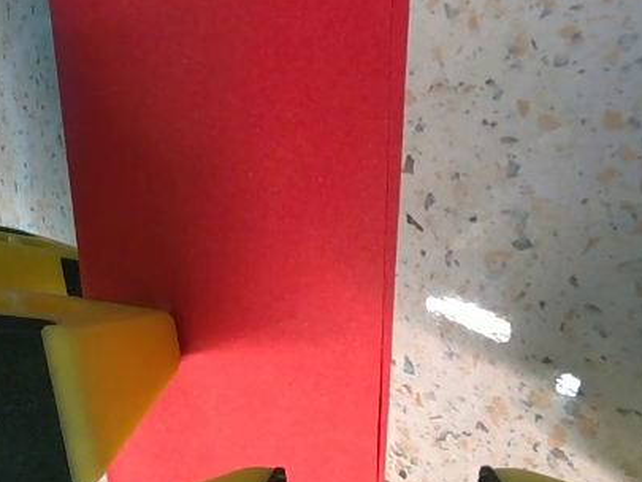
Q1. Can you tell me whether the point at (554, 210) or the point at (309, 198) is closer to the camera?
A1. The point at (554, 210).

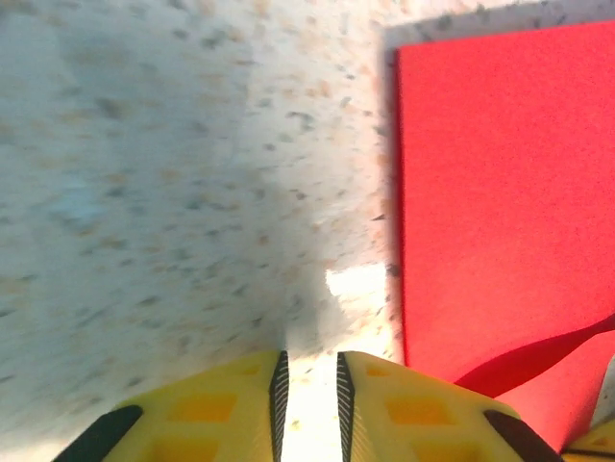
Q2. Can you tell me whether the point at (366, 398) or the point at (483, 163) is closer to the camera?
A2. The point at (366, 398).

